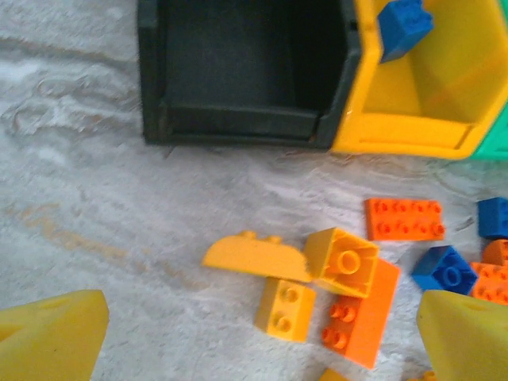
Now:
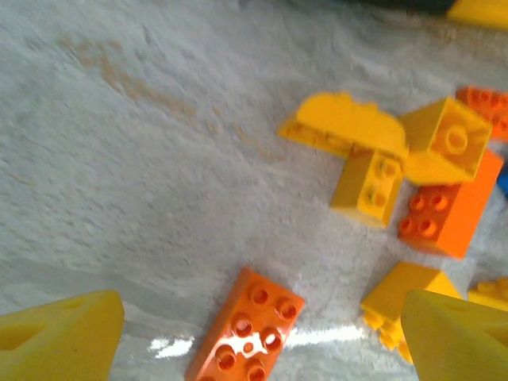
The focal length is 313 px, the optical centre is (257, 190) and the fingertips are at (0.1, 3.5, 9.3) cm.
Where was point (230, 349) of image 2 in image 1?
out of view
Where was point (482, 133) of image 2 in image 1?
[372, 252]
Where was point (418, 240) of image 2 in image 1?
[334, 350]
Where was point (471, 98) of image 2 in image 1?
[374, 209]
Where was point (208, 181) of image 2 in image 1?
[138, 316]
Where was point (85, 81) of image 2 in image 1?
[25, 241]
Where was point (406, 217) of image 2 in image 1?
[326, 326]
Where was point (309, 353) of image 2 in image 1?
out of view
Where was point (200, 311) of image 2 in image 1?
out of view
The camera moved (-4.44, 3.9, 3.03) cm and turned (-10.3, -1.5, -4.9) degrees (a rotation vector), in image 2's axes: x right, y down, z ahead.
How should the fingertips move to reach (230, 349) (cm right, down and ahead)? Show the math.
Match in image 1: out of view, so can't triangulate
Depth ≈ 14.2 cm
Right of the camera = (x - centre x) × depth / focal length = (230 - 257) × 14.2 / 313 = -1.2 cm
Down from the camera = (y - centre y) × depth / focal length = (349 - 190) × 14.2 / 313 = 7.2 cm
From the fingertips = (right, down, depth) - fingertips = (-1.2, 7.2, 14.2) - (0.1, 3.5, 9.3) = (-1.3, 3.7, 4.9) cm
Would closing now pinch that exact spot? no
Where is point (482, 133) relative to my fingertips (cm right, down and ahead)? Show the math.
Match in image 1: (372, 252)
Lens distortion: small
Corrected for the turn = (372, 252) rotated by (10.3, 1.5, 4.9) degrees = (375, 205)
Shift in x = 375 - 482 = -107 px
Pixels from centre = 375 - 257 = 118 px
Depth = (focal length × move right - pixels from centre × move ahead) / shift = (313 × (-4.44) - 118 × 3.03) / (-107) = (-1389.72 - 357.54) / (-107) = -1747.26 / (-107) = 16.3 cm
Right of the camera ≈ 11.9 cm
Down from the camera ≈ -3.0 cm
From the fingertips = (right, down, depth) - fingertips = (11.9, -3.0, 16.3) - (0.1, 3.5, 9.3) = (11.8, -6.5, 7.0) cm
Would closing now pinch that exact spot? no
